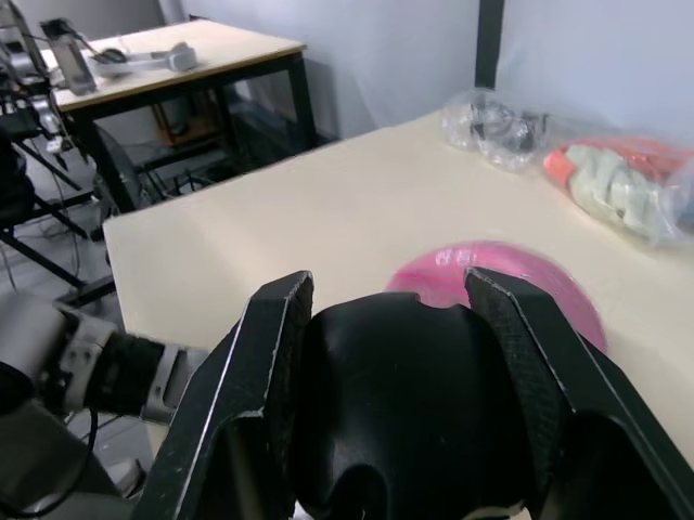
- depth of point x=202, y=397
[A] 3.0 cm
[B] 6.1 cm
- [B]
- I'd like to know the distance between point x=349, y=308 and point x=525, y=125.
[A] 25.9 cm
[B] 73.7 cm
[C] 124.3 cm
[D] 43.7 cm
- [B]
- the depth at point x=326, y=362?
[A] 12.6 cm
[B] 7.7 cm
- [B]
